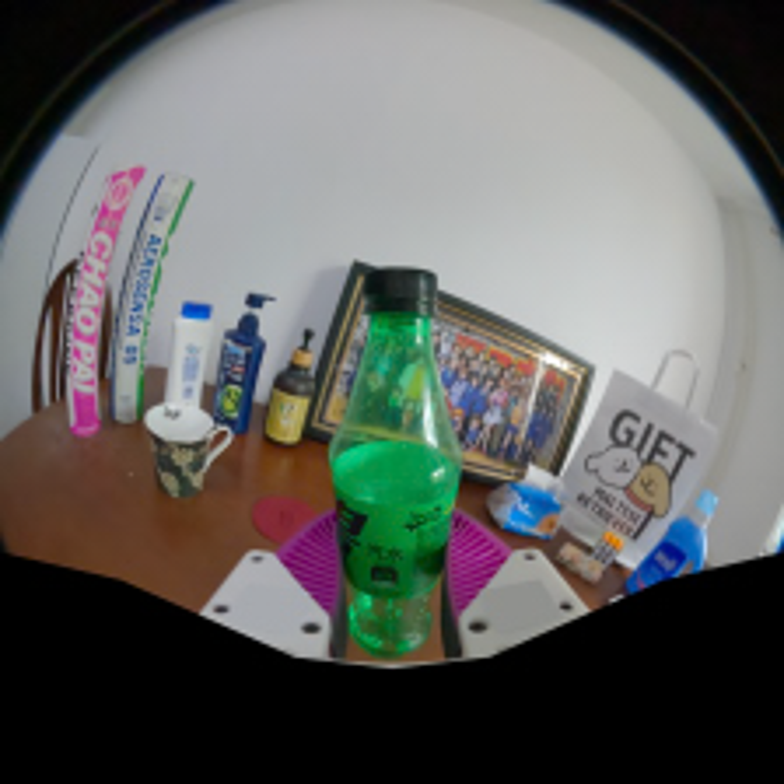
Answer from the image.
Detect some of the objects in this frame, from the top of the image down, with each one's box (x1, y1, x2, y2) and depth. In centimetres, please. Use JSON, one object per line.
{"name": "framed group photo", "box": [304, 262, 595, 483], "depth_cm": 63.8}
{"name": "dark blue pump bottle", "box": [214, 294, 273, 434], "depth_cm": 44.8}
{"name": "white bottle blue cap", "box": [182, 301, 214, 322], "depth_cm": 38.9}
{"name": "yellow black pump bottle", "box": [266, 329, 315, 444], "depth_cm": 48.5}
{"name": "floral mug", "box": [144, 402, 234, 497], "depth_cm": 31.7}
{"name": "blue wipes package", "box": [486, 483, 560, 539], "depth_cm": 48.9}
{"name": "red round coaster", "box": [252, 497, 315, 542], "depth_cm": 34.7}
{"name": "purple round basket", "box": [444, 511, 511, 620], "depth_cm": 10.1}
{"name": "purple round basket", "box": [276, 511, 343, 620], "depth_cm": 9.9}

